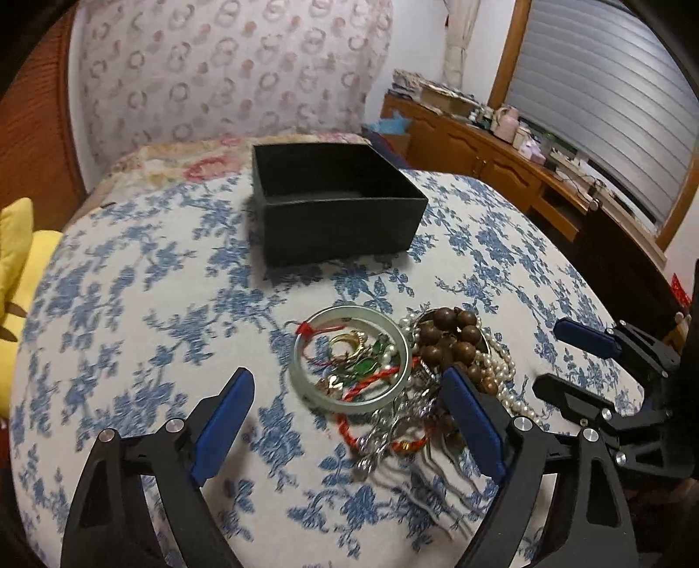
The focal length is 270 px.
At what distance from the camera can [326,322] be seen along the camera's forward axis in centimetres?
17.4

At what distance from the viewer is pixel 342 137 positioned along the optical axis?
1.26 metres

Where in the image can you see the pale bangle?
(352, 358)

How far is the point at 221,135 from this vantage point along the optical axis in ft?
5.09

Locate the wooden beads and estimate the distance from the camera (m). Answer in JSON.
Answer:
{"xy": [455, 338], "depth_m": 0.155}

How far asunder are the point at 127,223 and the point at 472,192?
0.48 m

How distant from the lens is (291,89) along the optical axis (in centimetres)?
150.2

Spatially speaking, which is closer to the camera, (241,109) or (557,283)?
(557,283)

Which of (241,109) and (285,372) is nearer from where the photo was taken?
(285,372)

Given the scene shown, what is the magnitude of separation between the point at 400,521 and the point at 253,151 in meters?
0.30

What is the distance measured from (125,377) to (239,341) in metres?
0.09

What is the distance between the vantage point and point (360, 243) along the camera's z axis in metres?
0.21

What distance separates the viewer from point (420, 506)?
109 mm

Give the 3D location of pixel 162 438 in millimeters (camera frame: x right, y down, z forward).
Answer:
(-58, 44, 60)

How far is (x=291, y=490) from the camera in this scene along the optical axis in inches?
4.22

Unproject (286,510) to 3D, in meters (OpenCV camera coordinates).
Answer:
(-0.031, 0.105, 0.099)

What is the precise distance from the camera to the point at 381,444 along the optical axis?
0.402 ft

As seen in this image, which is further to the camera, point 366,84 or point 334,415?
point 366,84

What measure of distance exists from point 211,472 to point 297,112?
2192 millimetres
